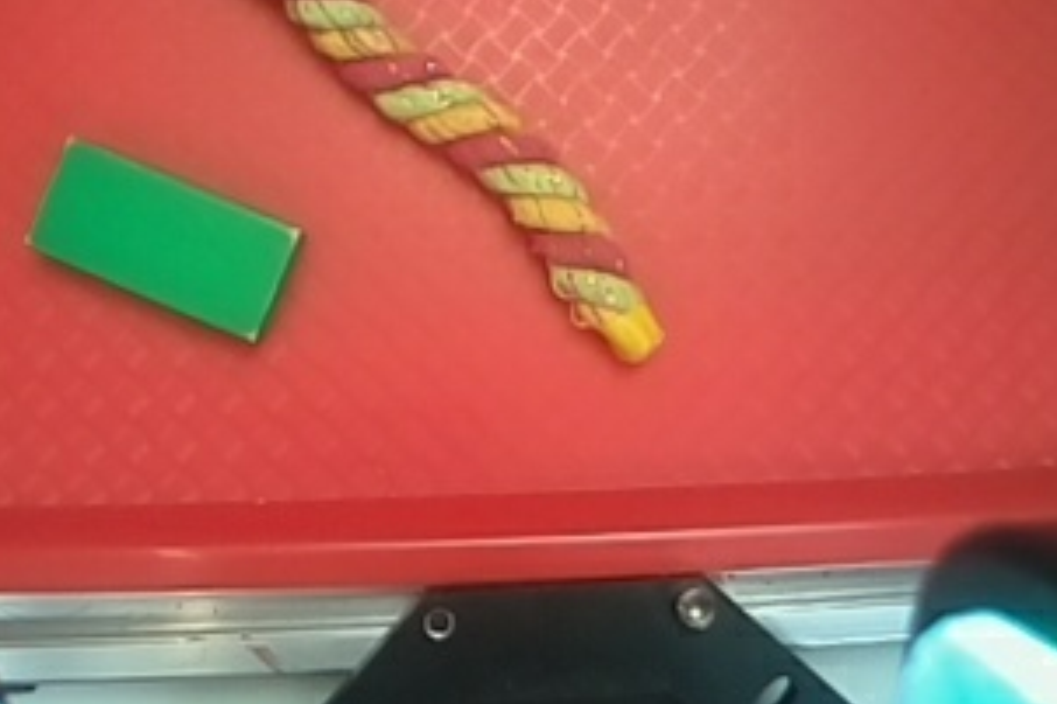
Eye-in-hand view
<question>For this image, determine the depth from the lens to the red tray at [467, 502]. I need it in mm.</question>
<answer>~278 millimeters.</answer>
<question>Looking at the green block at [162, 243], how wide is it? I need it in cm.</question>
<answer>~3.0 centimeters.</answer>
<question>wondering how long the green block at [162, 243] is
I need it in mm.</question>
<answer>~61 millimeters.</answer>
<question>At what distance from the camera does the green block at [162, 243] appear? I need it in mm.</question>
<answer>~271 millimeters.</answer>
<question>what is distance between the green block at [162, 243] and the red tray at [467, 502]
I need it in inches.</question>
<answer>~3.7 inches.</answer>
